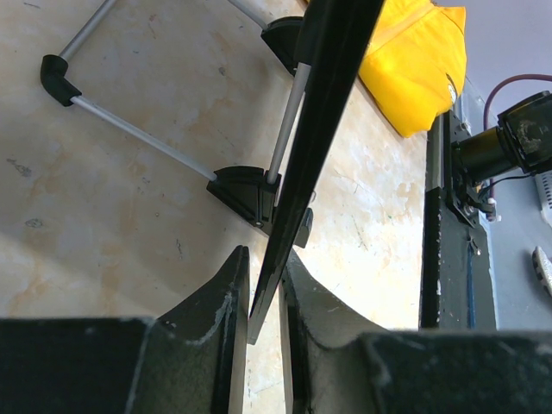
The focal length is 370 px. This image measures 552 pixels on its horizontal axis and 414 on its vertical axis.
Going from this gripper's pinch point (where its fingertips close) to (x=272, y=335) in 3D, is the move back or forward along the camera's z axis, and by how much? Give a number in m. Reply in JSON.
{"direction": "forward", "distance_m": 0.071}

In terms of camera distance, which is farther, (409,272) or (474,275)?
(474,275)

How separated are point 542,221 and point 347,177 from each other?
0.65 metres

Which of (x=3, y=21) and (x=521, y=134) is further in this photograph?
(x=521, y=134)

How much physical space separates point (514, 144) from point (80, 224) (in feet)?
1.56

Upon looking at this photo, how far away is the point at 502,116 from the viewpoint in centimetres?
46.1

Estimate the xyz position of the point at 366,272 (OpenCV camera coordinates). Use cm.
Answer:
(7.3, 5.4, 30.5)

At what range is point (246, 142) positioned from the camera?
25.6cm

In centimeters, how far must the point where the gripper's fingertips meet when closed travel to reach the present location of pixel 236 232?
7.9

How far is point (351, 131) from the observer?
1.200ft

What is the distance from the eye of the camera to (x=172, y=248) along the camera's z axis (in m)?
0.19

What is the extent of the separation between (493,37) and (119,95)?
2.317 ft

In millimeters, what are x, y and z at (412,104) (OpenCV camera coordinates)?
(152, -114, 420)

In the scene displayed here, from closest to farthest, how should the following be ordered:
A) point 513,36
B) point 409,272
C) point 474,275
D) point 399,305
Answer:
point 399,305 → point 409,272 → point 474,275 → point 513,36

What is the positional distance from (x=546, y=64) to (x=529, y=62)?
0.03 meters

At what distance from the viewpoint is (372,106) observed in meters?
0.42

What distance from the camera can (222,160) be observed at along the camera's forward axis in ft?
0.77

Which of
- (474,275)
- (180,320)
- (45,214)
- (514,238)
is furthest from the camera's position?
(514,238)

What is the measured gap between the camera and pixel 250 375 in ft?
0.66

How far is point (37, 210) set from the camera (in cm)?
15.5

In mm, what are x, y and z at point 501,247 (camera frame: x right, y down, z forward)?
(325, 58, 545)

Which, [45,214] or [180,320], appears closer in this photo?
[180,320]

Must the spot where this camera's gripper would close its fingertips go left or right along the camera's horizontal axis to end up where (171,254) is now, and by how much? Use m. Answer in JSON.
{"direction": "left", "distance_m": 0.049}

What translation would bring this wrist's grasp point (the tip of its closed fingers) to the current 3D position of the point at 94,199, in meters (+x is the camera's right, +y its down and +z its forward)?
(-0.081, -0.023, 0.024)

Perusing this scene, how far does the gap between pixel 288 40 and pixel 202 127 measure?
108 millimetres

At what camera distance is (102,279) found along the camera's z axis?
164mm

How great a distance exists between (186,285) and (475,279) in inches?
14.50
